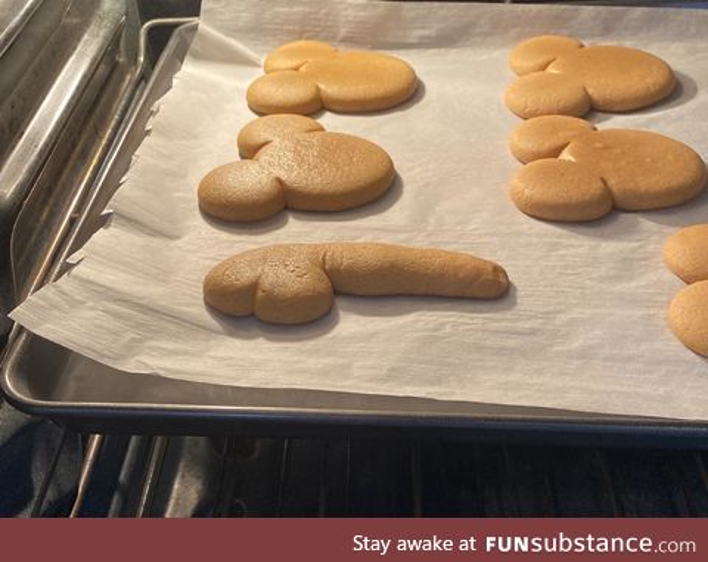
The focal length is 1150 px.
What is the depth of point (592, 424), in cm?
46.0
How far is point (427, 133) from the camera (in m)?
0.626
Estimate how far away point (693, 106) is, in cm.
63.8
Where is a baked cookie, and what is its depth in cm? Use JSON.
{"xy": [339, 272], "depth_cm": 52.2}
